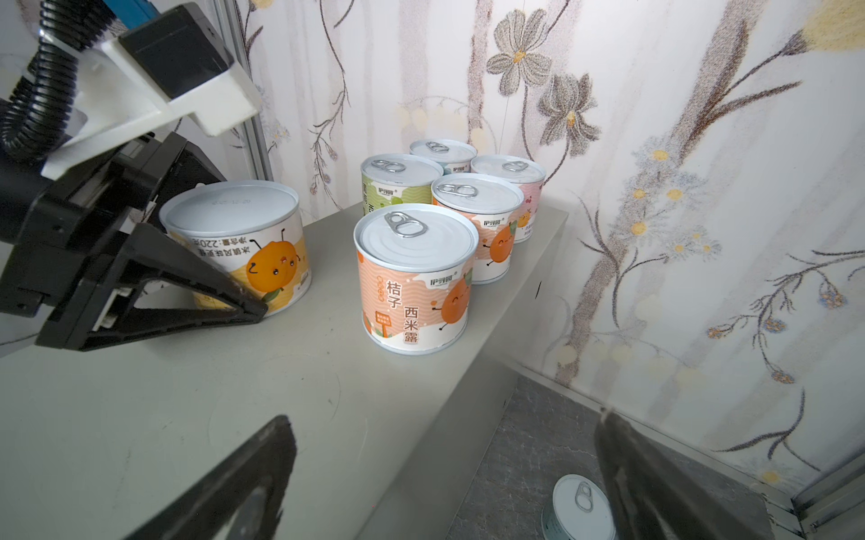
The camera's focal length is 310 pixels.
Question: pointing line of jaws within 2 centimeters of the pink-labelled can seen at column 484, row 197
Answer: No.

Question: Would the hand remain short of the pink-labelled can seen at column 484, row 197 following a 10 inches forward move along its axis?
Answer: No.

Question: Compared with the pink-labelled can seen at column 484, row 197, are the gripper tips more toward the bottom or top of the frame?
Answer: Bottom.

